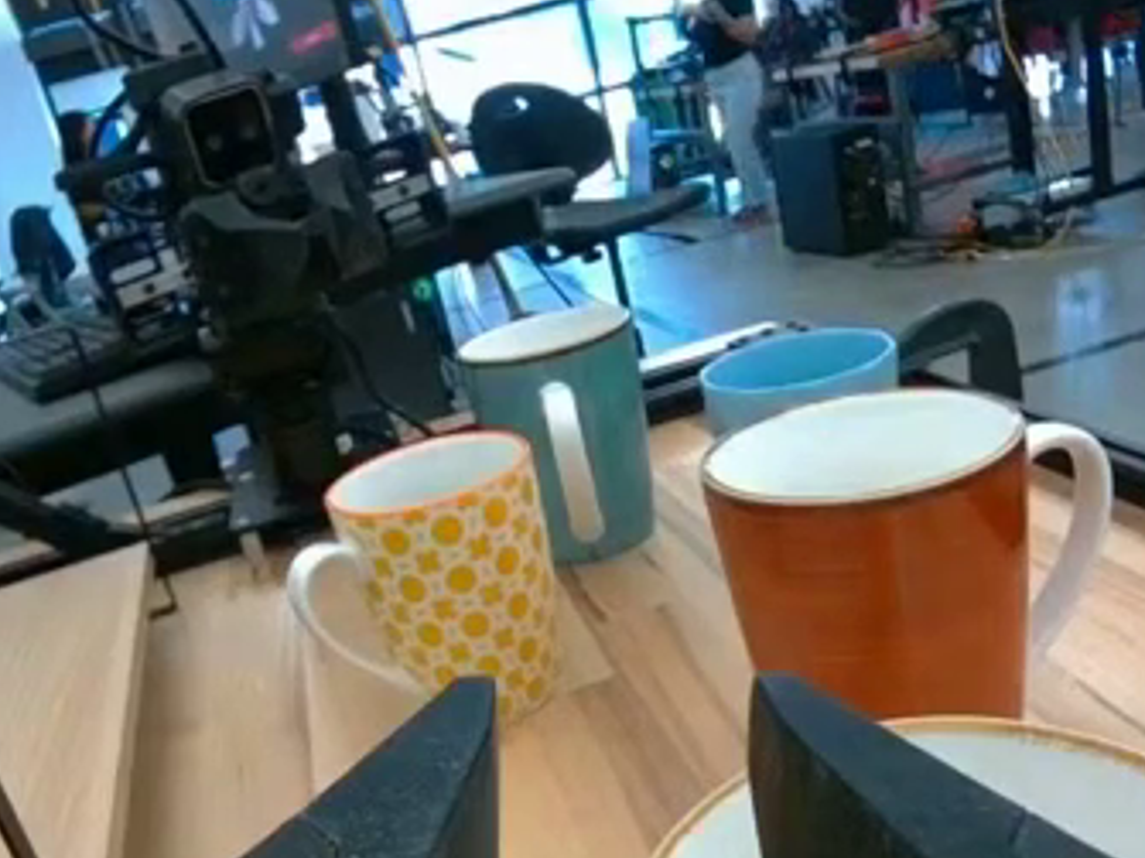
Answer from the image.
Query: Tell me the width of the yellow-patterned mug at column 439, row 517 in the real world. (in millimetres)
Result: Around 104 millimetres.
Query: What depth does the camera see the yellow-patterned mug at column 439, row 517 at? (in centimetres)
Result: Around 41.8 centimetres.
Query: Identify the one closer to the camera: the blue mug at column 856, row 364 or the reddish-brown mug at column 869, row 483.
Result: The reddish-brown mug.
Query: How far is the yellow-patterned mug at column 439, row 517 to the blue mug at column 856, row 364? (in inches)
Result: Around 8.3 inches.
